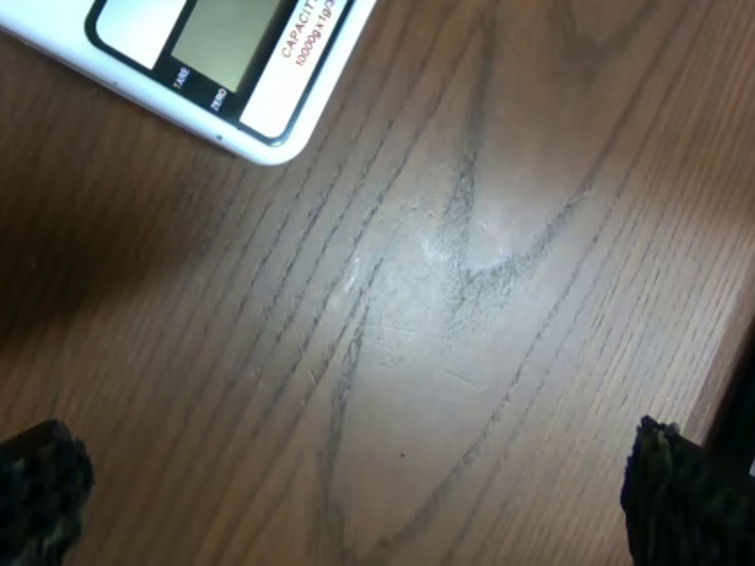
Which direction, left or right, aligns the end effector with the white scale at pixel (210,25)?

Left

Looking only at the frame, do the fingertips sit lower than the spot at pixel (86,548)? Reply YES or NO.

NO

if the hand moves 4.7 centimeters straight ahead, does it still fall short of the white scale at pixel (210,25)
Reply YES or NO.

YES

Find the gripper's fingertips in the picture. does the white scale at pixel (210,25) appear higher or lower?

Higher

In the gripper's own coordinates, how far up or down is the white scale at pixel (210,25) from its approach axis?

6.1 centimeters up

